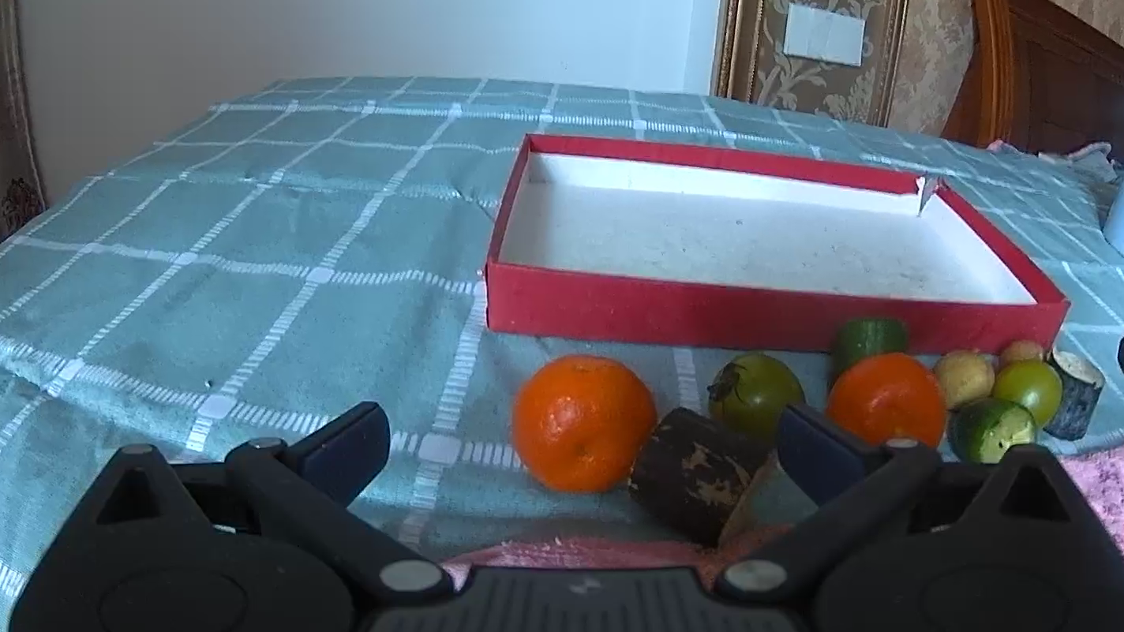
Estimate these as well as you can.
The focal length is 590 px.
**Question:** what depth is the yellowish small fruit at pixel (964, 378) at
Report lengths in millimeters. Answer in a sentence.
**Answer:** From the viewpoint of this photo, the yellowish small fruit at pixel (964, 378) is 207 millimeters away.

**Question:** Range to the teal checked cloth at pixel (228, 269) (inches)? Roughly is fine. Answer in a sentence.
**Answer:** The teal checked cloth at pixel (228, 269) lies at roughly 11 inches from the camera.

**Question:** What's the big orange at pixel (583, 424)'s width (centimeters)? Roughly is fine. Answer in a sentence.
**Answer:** The real-world width of the big orange at pixel (583, 424) is close to 4 centimeters.

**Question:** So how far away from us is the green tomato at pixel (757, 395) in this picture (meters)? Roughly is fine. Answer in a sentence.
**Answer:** Looking through the camera, the green tomato at pixel (757, 395) is about 0.19 meters away.

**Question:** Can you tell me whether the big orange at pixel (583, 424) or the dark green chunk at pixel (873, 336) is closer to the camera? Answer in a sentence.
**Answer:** Depth-wise, of the big orange at pixel (583, 424) and the dark green chunk at pixel (873, 336), the nearer is the big orange.

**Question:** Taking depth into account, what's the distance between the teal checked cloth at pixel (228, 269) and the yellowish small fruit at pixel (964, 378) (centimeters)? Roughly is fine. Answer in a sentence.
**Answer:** The yellowish small fruit at pixel (964, 378) lies at a distance from the teal checked cloth at pixel (228, 269) of about 36 centimeters.

